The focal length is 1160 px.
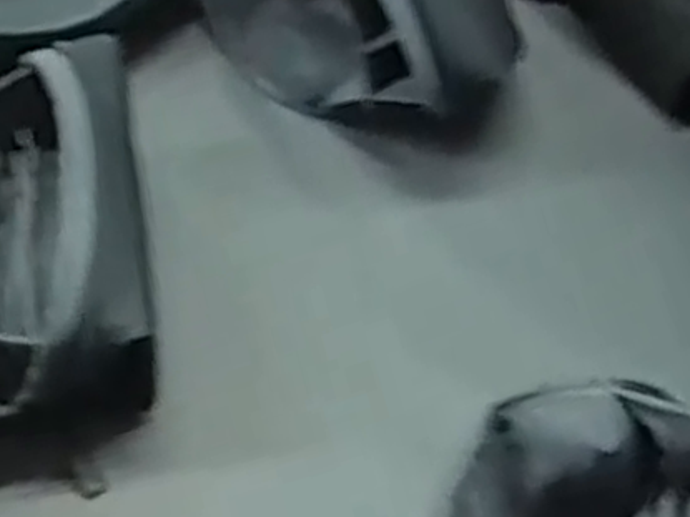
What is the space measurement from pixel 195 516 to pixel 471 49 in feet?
0.828

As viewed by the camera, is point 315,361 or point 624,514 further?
point 315,361

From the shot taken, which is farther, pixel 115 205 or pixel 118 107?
pixel 118 107

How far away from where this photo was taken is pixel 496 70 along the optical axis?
0.571 meters

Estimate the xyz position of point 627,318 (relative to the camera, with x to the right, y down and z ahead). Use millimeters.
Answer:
(137, 29, 589)

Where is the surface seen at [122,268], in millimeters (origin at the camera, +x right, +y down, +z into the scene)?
(-91, 4, 472)

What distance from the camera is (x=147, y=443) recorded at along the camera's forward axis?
0.529 meters

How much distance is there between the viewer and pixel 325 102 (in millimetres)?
622

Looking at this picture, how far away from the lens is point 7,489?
1.668ft

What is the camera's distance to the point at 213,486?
1.737 ft

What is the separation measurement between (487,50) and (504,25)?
0.033 m

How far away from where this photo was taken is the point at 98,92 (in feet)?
1.684

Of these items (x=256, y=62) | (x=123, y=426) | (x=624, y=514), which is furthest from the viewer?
(x=256, y=62)

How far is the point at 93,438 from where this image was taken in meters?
0.523

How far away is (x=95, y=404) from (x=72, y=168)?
11.5 cm

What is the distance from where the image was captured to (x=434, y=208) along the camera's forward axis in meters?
0.617

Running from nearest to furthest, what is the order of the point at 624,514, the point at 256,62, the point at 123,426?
1. the point at 624,514
2. the point at 123,426
3. the point at 256,62

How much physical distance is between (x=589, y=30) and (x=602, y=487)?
11.76 inches

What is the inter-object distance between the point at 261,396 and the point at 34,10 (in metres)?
0.253

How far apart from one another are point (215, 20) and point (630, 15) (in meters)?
0.226

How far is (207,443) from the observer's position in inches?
21.00

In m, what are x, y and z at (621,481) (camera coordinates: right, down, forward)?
(0.105, 0.085, 0.465)
